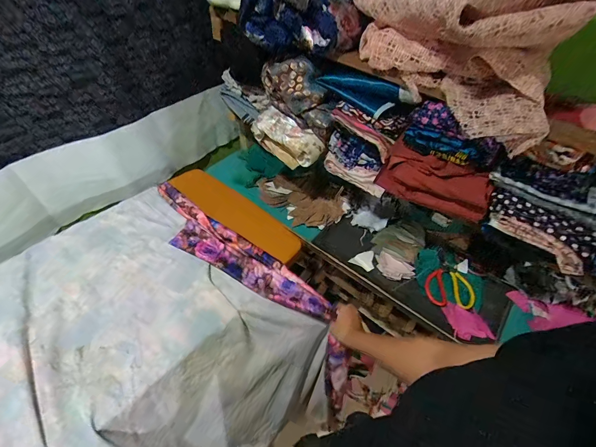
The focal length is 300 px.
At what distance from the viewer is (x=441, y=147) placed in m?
0.606

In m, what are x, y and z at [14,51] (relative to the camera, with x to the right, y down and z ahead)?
(-0.598, -0.363, 0.630)

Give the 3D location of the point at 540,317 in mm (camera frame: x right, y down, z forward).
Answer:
(654, 254, 806)

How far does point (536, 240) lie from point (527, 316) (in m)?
0.352

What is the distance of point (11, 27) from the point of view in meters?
0.608

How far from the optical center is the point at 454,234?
97.7cm

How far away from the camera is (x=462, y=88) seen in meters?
0.575

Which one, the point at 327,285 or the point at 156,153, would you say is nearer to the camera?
the point at 156,153

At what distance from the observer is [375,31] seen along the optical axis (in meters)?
0.606

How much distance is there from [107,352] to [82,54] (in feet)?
2.229

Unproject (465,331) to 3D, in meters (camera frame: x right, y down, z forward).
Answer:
(0.412, 0.267, 0.738)

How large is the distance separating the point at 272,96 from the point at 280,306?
53.7 cm

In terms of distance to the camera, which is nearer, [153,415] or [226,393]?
[153,415]

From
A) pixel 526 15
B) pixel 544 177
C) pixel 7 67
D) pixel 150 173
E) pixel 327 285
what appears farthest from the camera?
pixel 327 285

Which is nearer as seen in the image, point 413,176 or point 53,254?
point 413,176

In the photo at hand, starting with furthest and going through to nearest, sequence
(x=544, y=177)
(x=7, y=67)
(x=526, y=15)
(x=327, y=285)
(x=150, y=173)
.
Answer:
1. (x=327, y=285)
2. (x=150, y=173)
3. (x=7, y=67)
4. (x=544, y=177)
5. (x=526, y=15)

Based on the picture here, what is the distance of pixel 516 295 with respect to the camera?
843 mm

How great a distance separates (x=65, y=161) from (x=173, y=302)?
56.2 centimetres

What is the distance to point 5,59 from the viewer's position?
0.627 meters

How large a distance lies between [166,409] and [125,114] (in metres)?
0.745

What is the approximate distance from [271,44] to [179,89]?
0.370 metres

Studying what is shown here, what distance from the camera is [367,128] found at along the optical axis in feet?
2.289

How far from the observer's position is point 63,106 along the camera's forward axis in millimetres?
732
